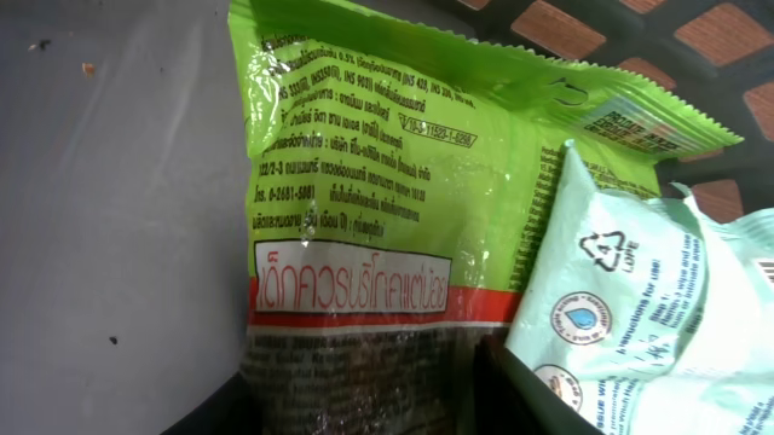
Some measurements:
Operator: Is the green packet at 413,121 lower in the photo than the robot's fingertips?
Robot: No.
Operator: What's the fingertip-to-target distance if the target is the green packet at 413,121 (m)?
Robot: About 0.057m.
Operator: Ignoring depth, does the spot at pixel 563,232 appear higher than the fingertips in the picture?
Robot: Yes.
